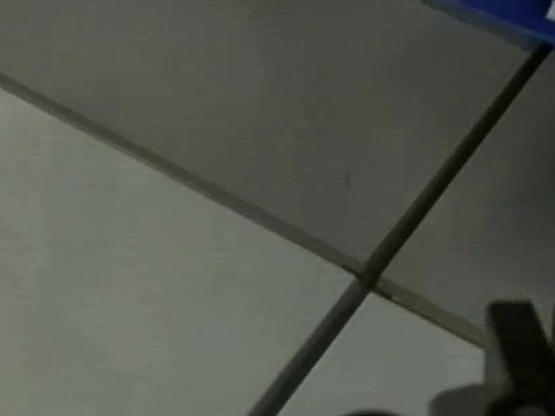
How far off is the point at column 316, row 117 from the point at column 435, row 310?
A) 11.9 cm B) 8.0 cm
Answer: A
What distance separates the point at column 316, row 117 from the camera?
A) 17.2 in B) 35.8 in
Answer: A
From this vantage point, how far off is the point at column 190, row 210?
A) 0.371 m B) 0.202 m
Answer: A
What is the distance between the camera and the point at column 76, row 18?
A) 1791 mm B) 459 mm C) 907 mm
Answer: B
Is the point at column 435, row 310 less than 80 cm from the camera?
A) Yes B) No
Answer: A
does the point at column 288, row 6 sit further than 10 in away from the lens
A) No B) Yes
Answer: B
